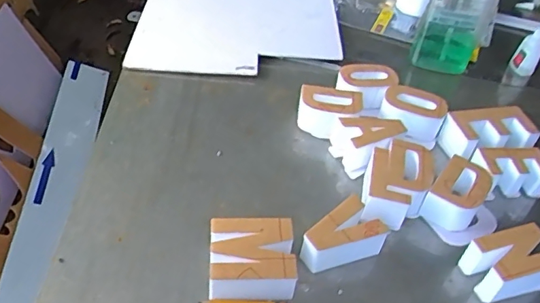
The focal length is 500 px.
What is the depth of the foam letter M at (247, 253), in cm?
50.4
